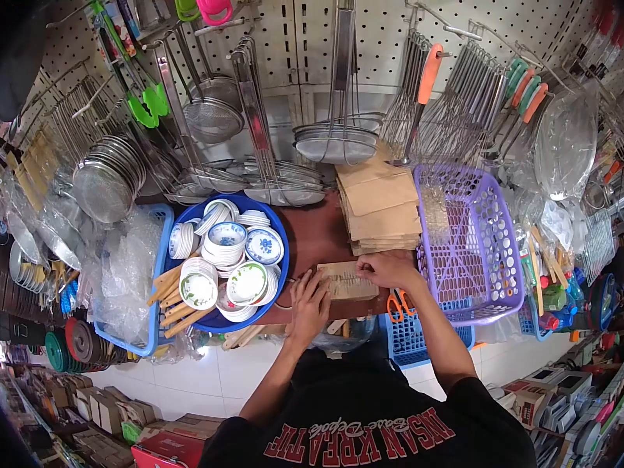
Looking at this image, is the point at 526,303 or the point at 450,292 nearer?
the point at 450,292

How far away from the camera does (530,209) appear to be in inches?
24.49

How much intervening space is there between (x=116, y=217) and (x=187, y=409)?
1.603m

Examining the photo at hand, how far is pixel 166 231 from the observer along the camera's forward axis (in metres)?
0.544

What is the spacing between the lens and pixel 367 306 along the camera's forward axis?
0.603m

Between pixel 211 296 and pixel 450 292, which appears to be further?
pixel 450 292

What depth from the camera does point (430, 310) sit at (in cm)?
38.7

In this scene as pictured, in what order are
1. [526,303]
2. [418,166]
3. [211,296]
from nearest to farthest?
[211,296]
[418,166]
[526,303]

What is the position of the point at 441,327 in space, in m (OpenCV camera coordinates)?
(0.234, 0.171, 0.369)

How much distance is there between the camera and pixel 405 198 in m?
0.517

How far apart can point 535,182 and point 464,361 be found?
42.4cm

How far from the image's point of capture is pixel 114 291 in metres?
0.476

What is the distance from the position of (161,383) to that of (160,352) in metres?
0.823

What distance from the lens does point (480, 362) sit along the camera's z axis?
1173 millimetres

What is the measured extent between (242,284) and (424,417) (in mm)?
420

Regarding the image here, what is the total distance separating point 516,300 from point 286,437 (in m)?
0.656

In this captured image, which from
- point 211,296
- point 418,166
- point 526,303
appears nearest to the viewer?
point 211,296

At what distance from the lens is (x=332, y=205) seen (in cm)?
71.6

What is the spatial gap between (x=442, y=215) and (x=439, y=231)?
0.156ft

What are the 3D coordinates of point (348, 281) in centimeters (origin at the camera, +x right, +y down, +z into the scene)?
(8.1, 10.7, 52.4)

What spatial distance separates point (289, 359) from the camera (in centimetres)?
44.5

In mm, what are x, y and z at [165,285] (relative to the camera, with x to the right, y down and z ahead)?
(-348, 119, 484)
